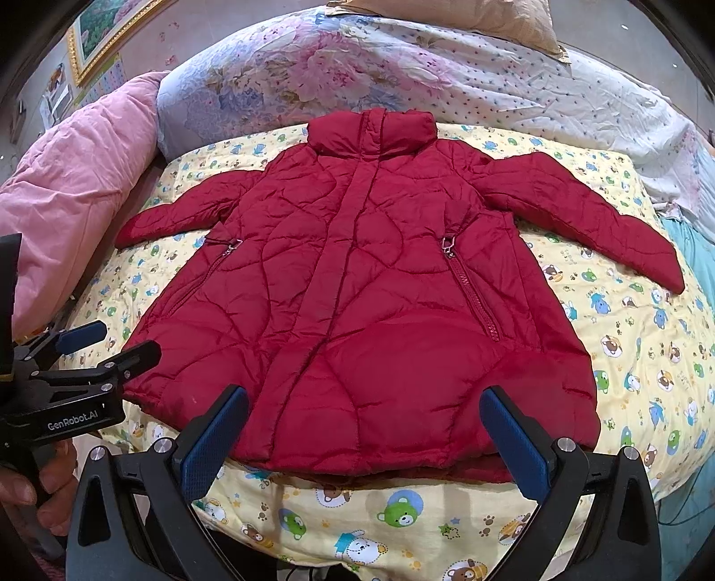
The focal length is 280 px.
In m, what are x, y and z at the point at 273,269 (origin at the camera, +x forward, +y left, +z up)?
(0.291, 0.097, 0.040)

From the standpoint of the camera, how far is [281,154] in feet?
1.631

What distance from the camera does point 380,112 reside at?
46.0 cm

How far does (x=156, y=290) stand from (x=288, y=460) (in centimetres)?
43.9

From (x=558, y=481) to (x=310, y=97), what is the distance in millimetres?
714

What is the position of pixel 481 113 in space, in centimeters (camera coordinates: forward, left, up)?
(46.8, -27.0, 43.6)

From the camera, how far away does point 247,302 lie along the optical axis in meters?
0.269

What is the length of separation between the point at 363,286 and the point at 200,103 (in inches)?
28.29

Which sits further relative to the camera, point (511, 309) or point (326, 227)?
point (326, 227)

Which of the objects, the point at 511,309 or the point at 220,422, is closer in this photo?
the point at 220,422

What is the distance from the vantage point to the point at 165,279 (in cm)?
41.5

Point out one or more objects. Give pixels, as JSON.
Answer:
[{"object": "dotted white cover", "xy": [558, 90]}]

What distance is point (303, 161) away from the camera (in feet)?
1.558

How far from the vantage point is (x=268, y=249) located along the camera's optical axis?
12.15 inches

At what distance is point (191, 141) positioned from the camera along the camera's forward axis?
23.00 inches

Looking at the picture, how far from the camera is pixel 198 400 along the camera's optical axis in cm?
16.8

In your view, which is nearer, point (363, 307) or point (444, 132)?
point (363, 307)

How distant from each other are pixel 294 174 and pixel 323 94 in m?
0.259
